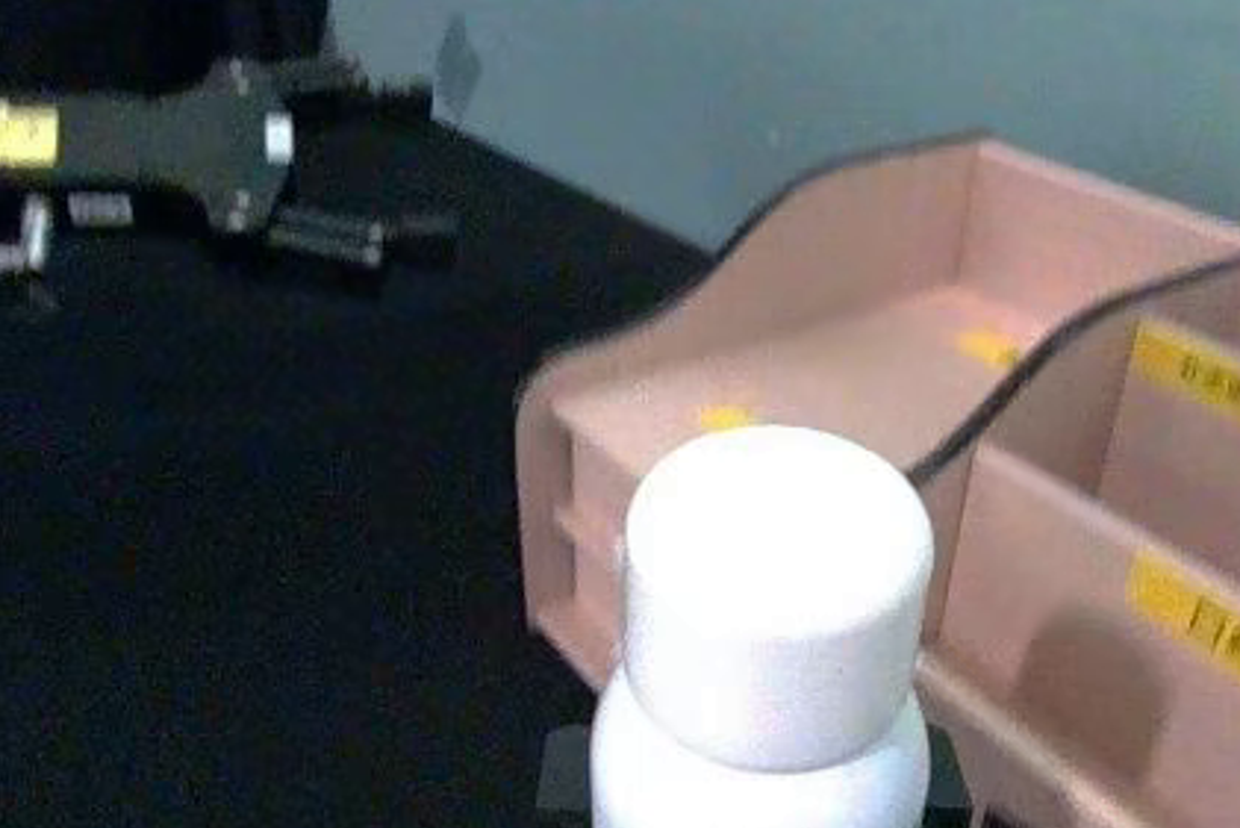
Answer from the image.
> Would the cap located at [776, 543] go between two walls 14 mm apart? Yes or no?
no
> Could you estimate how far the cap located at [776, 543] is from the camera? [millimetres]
119
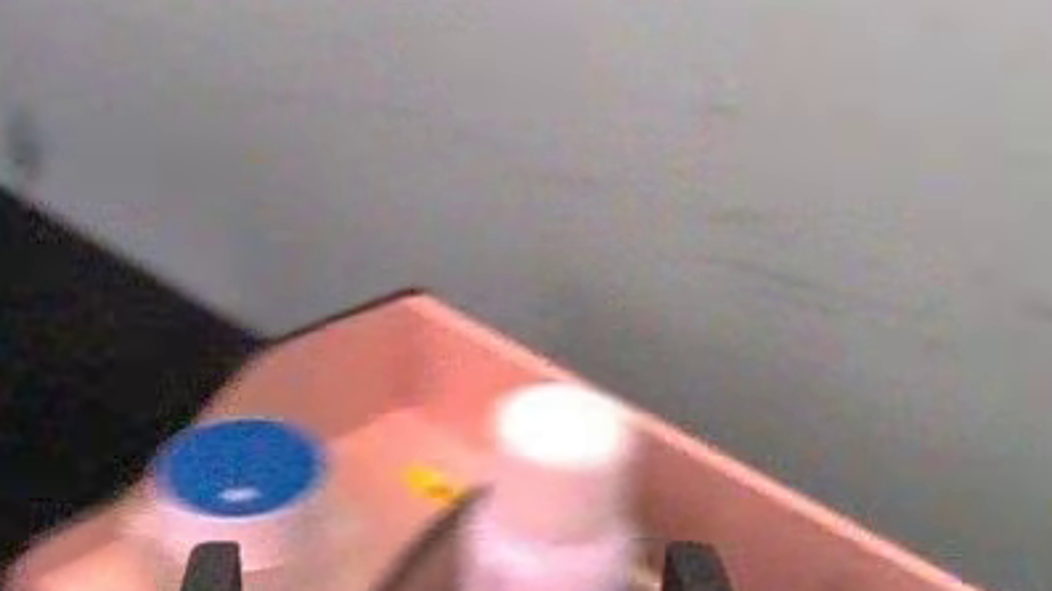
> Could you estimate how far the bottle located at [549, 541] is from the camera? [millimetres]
257
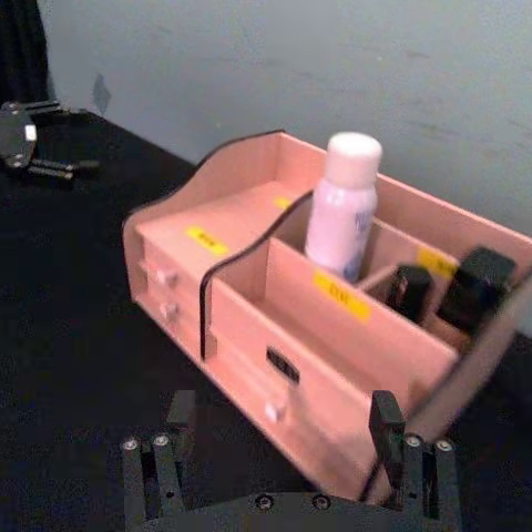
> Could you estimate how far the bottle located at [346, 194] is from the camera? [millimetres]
286
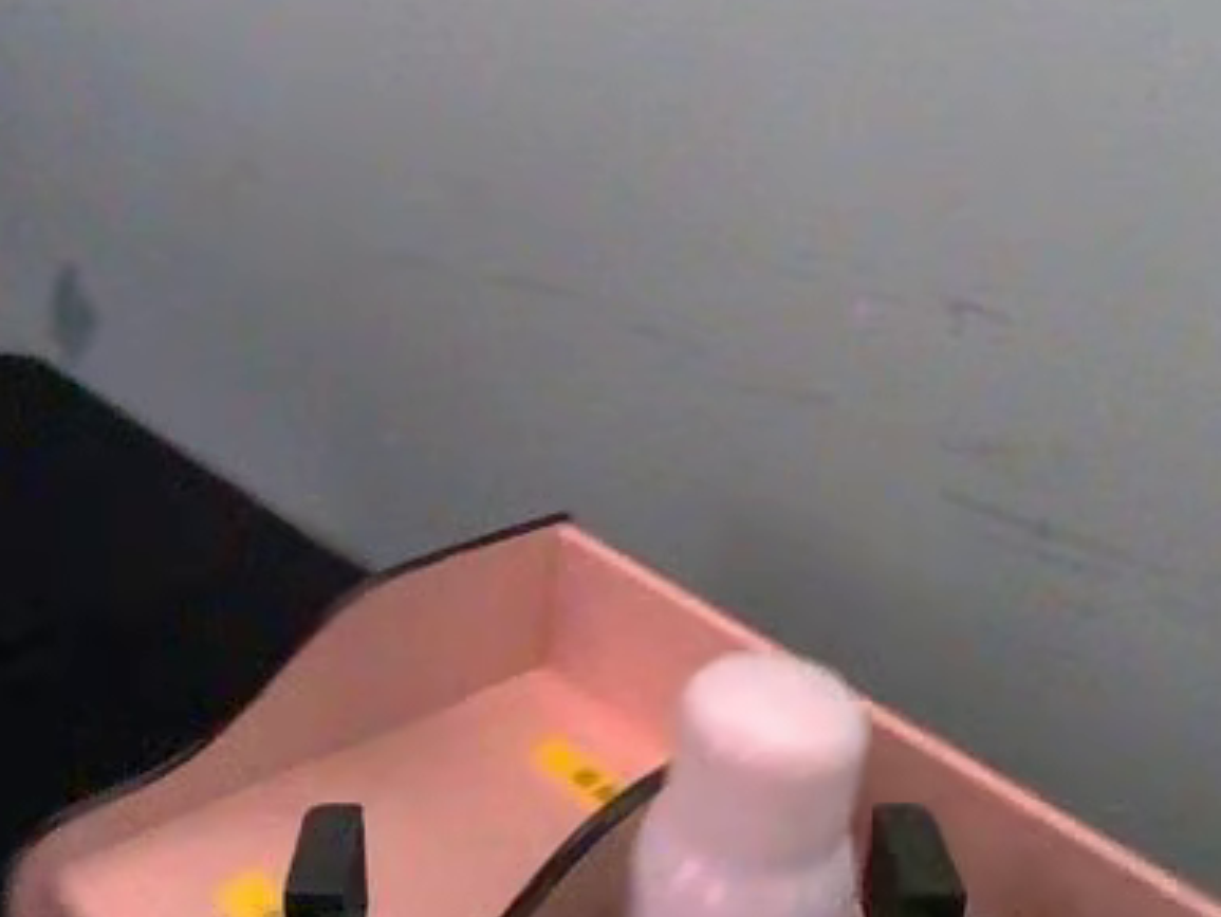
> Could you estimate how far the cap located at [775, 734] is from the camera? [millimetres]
224
